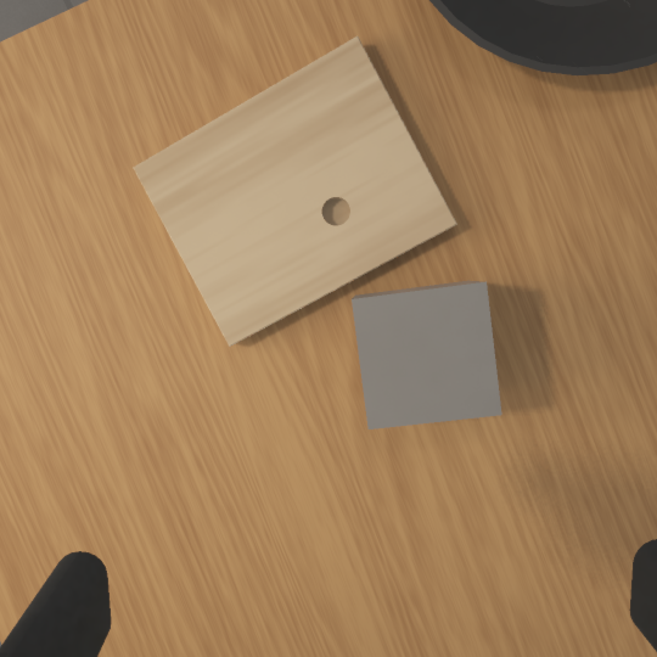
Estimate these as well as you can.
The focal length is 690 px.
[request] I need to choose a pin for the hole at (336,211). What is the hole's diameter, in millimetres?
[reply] 11mm
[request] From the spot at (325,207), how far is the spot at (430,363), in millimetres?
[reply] 82mm
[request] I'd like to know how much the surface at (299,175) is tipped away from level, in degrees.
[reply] 0 degrees
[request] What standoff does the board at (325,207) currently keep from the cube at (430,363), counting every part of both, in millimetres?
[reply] 6mm
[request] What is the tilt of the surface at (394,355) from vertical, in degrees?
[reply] 90 degrees
